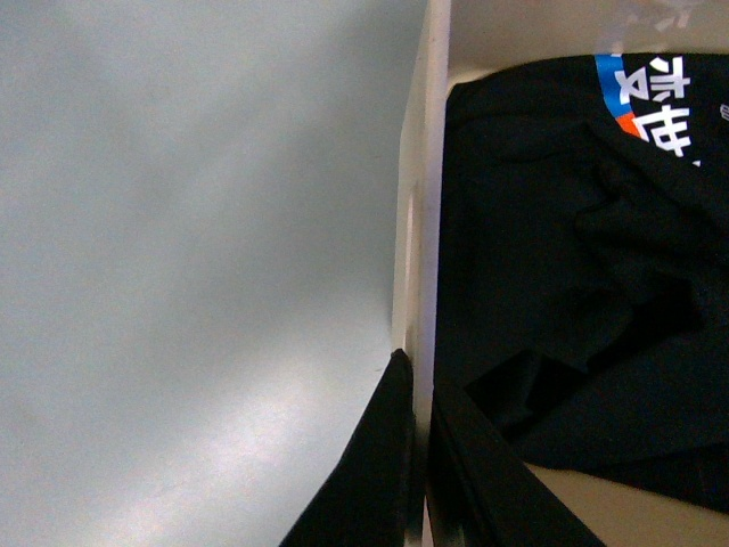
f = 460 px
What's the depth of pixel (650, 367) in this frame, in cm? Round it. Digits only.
25
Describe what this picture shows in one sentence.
Dark gripper fingers are at the rim of a pale container that holds black fabric with a white, blue and orange print, beside a plain grey surface.
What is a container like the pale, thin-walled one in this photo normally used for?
It is used for holding or carrying things.
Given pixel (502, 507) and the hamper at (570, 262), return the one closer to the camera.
pixel (502, 507)
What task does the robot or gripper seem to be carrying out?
Handling a container of clothing
